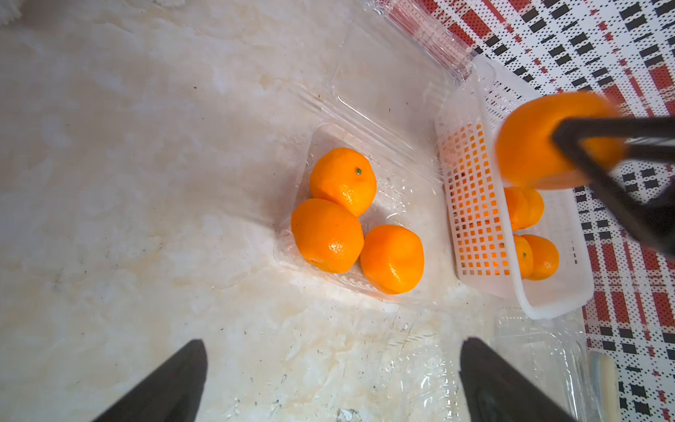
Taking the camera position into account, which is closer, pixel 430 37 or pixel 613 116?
pixel 613 116

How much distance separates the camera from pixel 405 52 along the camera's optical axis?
465 millimetres

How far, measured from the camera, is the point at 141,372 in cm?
19.3

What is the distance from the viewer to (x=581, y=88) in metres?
0.59

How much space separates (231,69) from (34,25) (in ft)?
0.47

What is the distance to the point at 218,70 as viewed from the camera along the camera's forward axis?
10.56 inches

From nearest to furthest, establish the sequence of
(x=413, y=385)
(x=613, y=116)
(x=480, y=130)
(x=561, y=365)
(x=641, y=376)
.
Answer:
(x=613, y=116), (x=413, y=385), (x=480, y=130), (x=561, y=365), (x=641, y=376)

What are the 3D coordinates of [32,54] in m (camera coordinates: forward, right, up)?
(0.190, -0.230, 0.110)

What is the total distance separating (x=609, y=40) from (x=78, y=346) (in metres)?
0.84

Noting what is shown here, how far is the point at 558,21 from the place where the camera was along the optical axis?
1.562 ft

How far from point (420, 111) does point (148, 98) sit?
15.31 inches

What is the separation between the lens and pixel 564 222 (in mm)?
457

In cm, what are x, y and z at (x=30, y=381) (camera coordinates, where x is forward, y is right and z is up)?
(16.3, -19.4, -10.0)

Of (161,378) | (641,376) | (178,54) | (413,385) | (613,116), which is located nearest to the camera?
(161,378)

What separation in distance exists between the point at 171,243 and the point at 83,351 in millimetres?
83

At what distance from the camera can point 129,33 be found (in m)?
0.23

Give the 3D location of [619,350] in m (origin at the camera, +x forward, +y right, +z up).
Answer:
(0.628, 0.658, -0.306)

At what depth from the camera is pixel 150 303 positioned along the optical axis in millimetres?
202

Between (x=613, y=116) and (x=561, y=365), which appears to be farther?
(x=561, y=365)

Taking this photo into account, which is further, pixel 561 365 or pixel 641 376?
pixel 641 376

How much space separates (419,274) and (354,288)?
3.00 inches

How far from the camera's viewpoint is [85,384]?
176 mm

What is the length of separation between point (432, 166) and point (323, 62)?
0.752 ft
